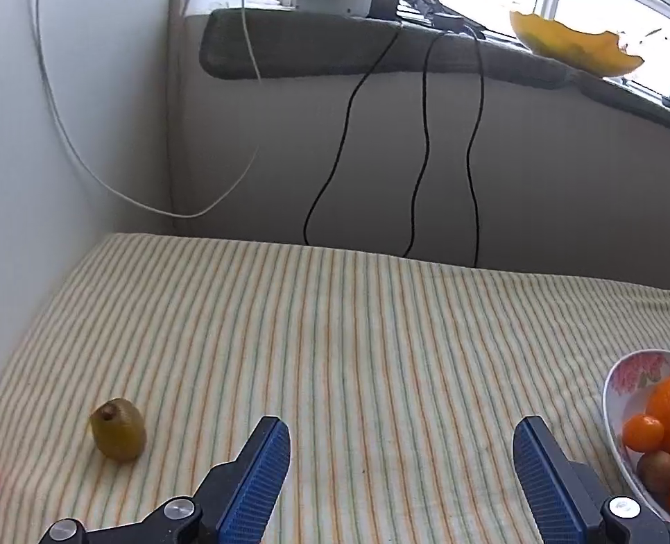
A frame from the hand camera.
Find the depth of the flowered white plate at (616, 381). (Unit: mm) 233
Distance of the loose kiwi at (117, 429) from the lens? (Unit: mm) 191
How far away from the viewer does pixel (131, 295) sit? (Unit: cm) 30.8
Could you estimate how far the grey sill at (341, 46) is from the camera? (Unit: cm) 42.4
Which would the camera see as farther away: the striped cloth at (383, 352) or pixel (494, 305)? pixel (494, 305)
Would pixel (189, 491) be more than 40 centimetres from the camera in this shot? no
